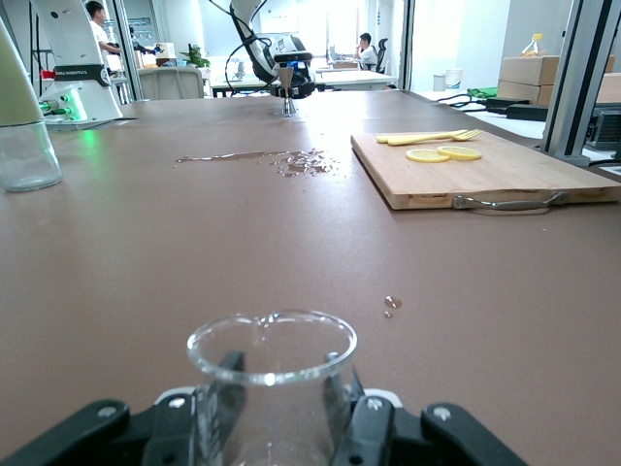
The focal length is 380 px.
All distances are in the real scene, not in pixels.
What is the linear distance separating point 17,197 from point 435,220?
1.638 feet

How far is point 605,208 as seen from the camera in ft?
1.199

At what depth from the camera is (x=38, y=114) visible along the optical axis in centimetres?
48.6

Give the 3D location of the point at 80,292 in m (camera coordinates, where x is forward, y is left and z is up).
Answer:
(0.263, 0.164, -0.041)

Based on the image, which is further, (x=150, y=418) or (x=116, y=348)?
(x=116, y=348)

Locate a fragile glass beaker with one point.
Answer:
[272, 373]

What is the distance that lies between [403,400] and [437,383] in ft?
0.066

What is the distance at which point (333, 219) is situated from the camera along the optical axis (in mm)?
364

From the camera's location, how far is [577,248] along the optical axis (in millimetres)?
295

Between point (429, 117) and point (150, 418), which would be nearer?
point (150, 418)

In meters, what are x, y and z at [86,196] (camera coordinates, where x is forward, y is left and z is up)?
(0.461, 0.279, 0.047)

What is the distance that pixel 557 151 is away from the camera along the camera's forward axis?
0.521 metres

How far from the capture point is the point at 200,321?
22.8cm

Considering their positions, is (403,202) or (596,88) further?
(596,88)

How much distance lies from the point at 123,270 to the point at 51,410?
0.131 meters

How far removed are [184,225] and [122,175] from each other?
24.8 cm

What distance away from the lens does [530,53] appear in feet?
4.255

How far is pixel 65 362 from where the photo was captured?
200 millimetres
